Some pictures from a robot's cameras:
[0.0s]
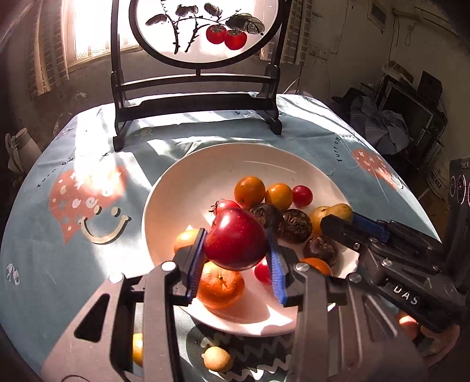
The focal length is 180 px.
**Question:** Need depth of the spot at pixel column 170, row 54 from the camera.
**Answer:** 0.273 meters

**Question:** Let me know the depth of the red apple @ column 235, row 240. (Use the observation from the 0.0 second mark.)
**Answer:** 0.092 meters

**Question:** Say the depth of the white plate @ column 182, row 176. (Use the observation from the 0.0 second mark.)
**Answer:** 0.229 meters

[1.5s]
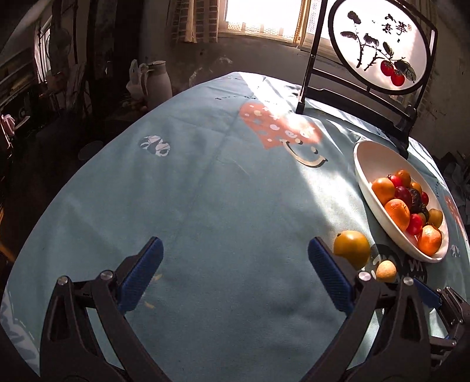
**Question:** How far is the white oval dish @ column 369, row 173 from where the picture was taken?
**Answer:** 0.239 meters

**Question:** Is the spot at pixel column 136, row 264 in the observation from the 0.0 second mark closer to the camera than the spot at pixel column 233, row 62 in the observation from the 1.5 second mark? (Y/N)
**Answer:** Y

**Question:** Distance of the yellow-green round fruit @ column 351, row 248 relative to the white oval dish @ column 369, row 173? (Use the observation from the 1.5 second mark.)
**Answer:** 0.179 meters

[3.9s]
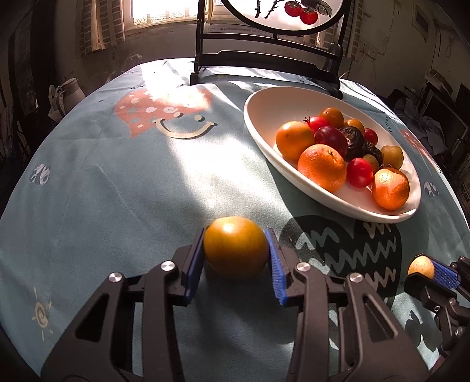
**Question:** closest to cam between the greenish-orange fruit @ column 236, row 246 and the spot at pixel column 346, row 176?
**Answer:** the greenish-orange fruit @ column 236, row 246

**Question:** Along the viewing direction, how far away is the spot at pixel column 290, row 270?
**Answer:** 0.076 meters

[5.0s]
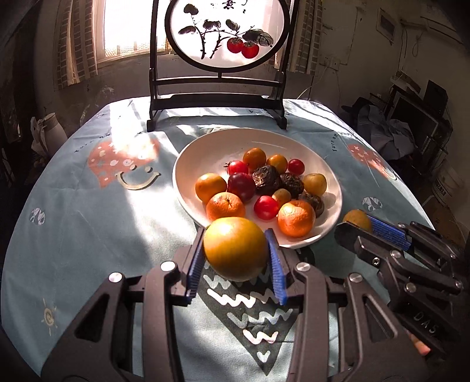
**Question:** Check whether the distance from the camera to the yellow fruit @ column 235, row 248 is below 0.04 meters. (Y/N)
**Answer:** N

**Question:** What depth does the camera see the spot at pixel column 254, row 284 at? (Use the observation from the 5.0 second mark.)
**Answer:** 0.174 meters

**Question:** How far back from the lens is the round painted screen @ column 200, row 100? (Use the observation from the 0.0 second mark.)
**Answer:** 0.355 meters

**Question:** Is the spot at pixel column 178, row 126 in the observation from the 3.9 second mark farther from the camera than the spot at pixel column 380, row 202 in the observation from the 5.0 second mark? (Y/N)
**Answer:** N

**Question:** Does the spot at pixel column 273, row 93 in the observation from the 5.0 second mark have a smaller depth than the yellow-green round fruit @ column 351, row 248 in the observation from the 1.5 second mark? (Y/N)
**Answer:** N

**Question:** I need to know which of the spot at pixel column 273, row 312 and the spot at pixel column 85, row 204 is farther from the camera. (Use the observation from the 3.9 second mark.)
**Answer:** the spot at pixel column 85, row 204

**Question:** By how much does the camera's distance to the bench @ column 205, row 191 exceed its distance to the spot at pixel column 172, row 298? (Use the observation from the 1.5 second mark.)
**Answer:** 0.071 meters

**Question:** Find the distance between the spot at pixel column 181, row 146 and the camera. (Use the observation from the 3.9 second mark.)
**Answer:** 0.185 meters

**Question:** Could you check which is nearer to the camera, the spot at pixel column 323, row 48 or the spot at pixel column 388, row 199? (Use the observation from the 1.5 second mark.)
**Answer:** the spot at pixel column 388, row 199

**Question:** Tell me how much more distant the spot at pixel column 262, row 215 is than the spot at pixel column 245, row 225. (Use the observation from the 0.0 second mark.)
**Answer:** 0.088 meters

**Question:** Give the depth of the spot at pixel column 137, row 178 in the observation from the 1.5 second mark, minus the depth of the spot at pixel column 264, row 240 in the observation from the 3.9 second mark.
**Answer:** 0.082 meters

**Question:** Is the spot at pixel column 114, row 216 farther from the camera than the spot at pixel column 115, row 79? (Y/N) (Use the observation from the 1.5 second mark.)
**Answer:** N

